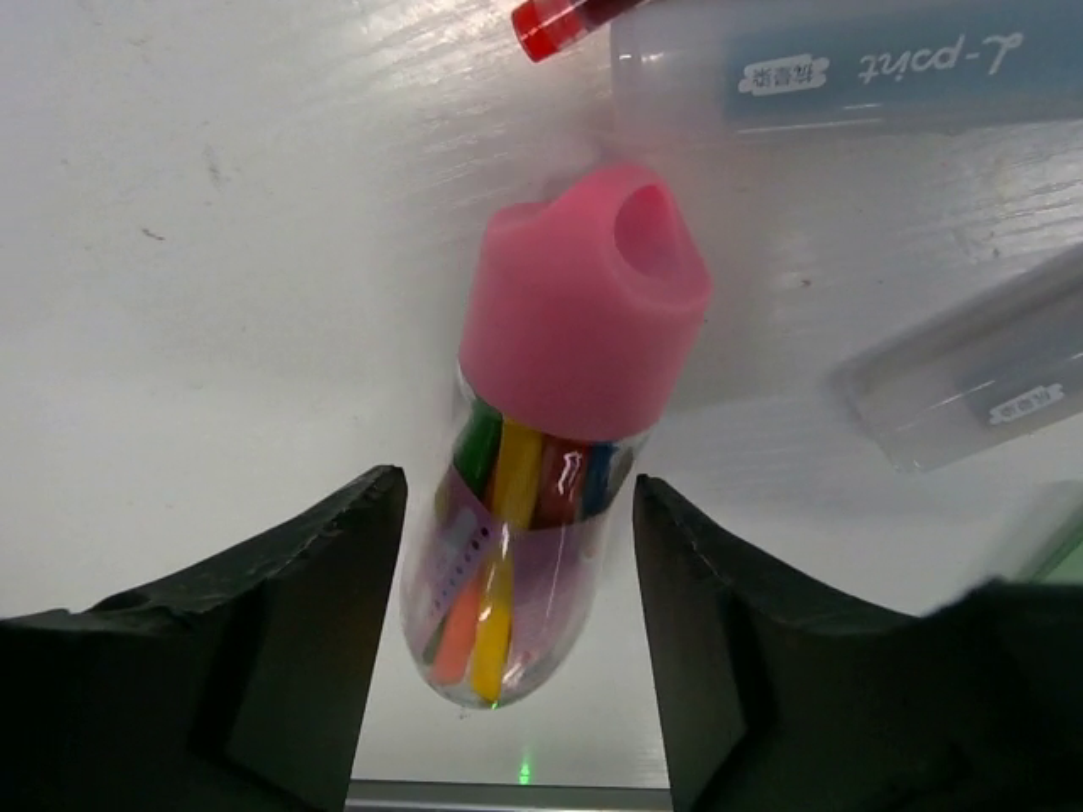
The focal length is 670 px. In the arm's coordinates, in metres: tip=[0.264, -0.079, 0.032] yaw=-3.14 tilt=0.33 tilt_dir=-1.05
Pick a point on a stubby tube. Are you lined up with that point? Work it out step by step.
Stubby tube: pixel (586, 322)
Spot straight below the gripper: (514, 486)
Gap right in the image ≈ 0.015 m
Gap up in the image ≈ 0.047 m
Image right, in the arm's axes = (cos(yaw), sin(yaw)) = (cos(-3.14), sin(-3.14)) = (-1.000, -0.002)
Image up, in the arm's axes = (-sin(yaw), cos(yaw)) = (0.002, -1.000)
Move = gap right × image right + gap up × image up = 0.015 × (-1.000, -0.002) + 0.047 × (0.002, -1.000) = (-0.015, -0.047) m
Goal = tip + move = (0.264, -0.079) + (-0.015, -0.047) = (0.249, -0.126) m
Length of the move = √((-0.015)² + (-0.047)²) = 0.049 m
Lined up (within 0.02 m)? 0.049 ≥ 0.02, so no
